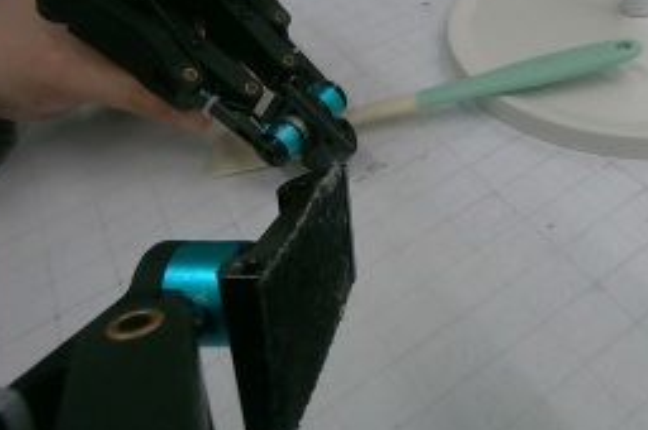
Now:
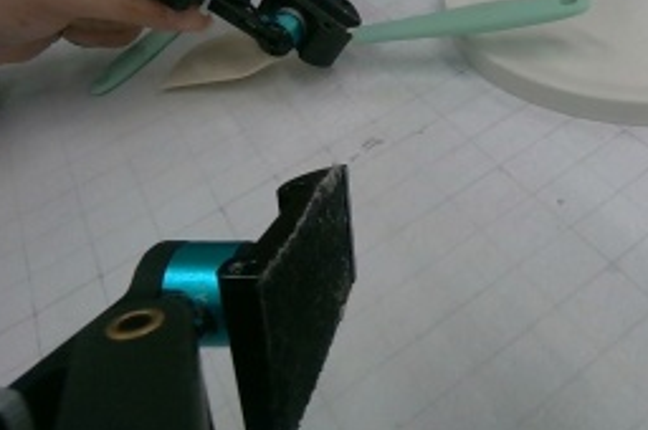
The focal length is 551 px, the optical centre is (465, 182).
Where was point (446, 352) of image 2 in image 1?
[442, 361]
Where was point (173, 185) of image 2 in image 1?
[189, 200]
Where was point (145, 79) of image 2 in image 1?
hidden
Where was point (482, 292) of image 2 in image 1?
[476, 306]
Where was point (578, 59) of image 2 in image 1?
[570, 94]
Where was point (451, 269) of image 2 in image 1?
[448, 285]
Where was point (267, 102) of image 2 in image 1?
hidden
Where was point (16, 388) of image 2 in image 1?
on the gripper
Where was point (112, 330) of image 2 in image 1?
on the gripper
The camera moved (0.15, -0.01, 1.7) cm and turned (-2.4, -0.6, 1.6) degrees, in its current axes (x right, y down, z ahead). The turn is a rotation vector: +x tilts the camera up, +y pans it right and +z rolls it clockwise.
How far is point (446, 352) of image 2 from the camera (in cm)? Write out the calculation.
Match in image 1: (442, 361)
Lens distortion: small
Corrected for the turn = (442, 361) rotated by (2.4, 0.6, -1.6) degrees = (453, 336)
Disparity in y = 336 − 352 = -16 px
Pixels from centre = 336 − 182 = 154 px
Depth = (focal length × move down − pixels from centre × move ahead) / disparity = (551 × (-0.01) − 154 × 1.7) / (-16) = (-5.51 − 261.8) / (-16) = -267.31 / (-16) = 16.7 cm
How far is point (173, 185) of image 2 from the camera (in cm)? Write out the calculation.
Match in image 1: (189, 200)
Lens distortion: small
Corrected for the turn = (189, 200) rotated by (2.4, 0.6, -1.6) degrees = (197, 184)
Disparity in x = 197 − 173 = 24 px
Pixels from centre = 197 − 465 = -268 px
Depth = (focal length × move right − pixels from centre × move ahead) / disparity = (551 × 0.15 − (-268) × 1.7) / 24 = (82.65 − (-455.6)) / 24 = 538.25 / 24 = 22.4 cm
